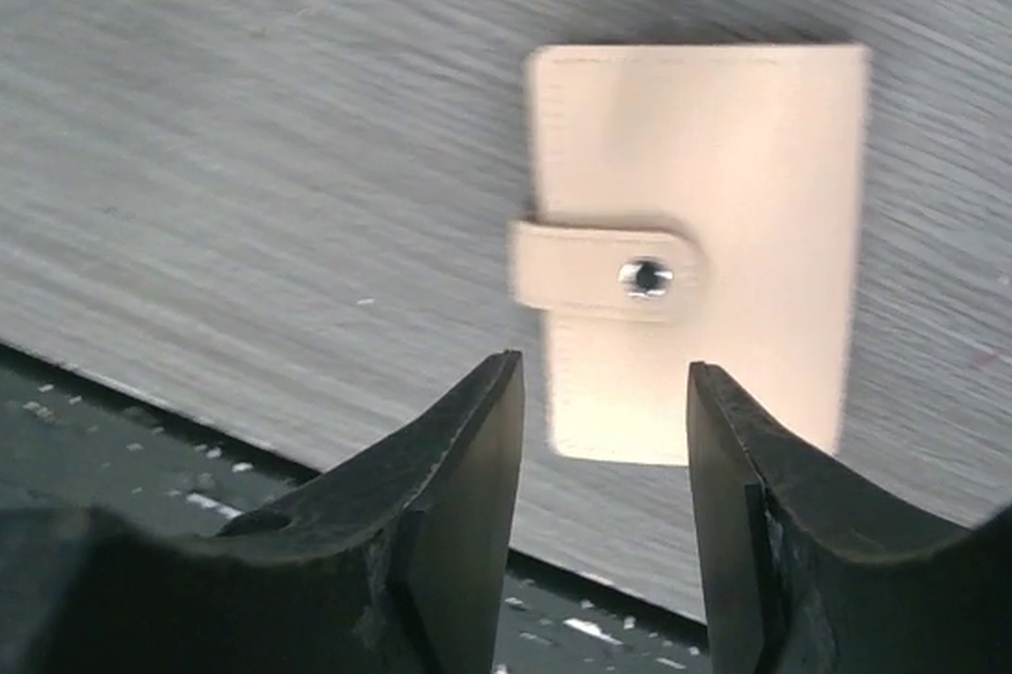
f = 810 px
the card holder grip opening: 0.083 m
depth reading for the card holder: 0.189 m
